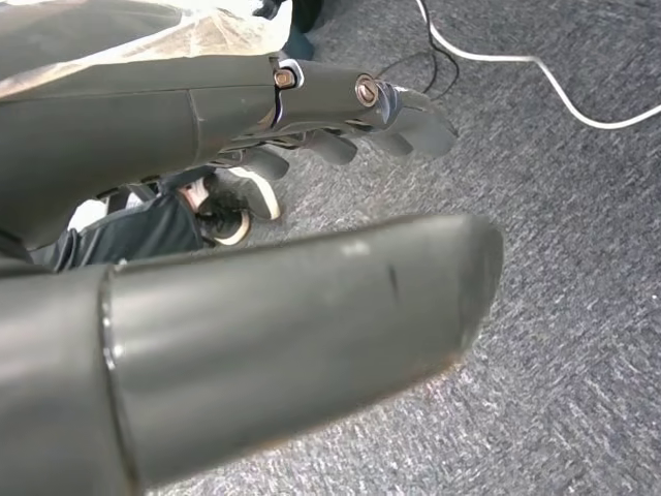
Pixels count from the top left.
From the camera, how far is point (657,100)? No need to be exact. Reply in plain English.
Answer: That's 67 cm.
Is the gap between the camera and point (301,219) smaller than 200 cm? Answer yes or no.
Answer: Yes.
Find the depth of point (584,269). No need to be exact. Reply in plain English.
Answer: Depth: 62 cm.
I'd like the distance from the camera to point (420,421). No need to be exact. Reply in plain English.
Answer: Its depth is about 65 cm.
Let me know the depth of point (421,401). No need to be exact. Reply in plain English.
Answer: Somewhere near 66 cm.
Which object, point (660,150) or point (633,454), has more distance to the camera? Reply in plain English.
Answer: Point (660,150) sits farther back.
